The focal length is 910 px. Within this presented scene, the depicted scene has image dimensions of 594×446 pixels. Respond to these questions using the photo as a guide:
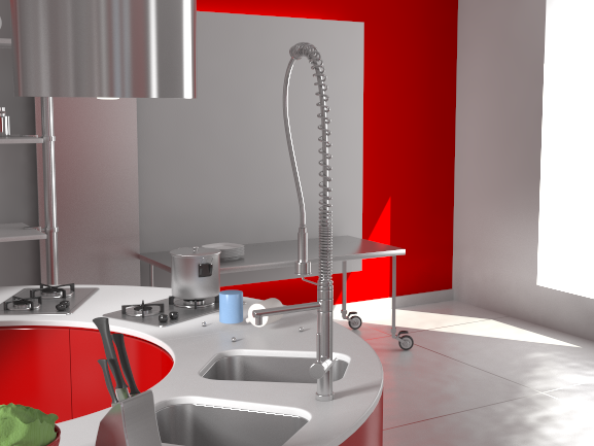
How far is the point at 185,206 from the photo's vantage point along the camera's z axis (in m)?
6.00

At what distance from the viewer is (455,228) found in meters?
7.47

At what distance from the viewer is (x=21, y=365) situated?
330cm

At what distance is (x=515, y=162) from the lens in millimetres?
6780

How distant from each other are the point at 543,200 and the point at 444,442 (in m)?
2.73

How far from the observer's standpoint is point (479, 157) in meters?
7.14

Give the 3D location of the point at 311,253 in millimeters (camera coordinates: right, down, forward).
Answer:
(94, 195, 5789)

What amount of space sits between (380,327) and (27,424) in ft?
16.6

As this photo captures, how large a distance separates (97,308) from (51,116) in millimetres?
2057

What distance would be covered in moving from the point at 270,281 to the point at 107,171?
1603 millimetres

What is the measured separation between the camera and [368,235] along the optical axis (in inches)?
279

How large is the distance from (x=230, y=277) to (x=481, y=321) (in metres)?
1.96

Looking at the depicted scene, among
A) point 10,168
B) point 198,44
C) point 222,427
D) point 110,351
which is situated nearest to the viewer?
point 110,351

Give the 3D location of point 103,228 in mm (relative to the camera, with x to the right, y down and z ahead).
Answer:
(-1169, 30, 5682)

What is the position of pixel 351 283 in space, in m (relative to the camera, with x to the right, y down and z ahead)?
(0.42, 0.47, 7.06)

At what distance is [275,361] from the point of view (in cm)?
285

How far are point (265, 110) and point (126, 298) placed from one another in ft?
9.23

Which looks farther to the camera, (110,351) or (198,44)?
(198,44)

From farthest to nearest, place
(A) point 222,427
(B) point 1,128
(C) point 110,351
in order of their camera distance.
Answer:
1. (B) point 1,128
2. (A) point 222,427
3. (C) point 110,351

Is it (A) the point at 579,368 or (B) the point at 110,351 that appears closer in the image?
(B) the point at 110,351

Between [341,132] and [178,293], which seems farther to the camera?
[341,132]

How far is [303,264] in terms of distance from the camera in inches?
95.6

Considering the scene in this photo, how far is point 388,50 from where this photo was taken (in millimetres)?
6974
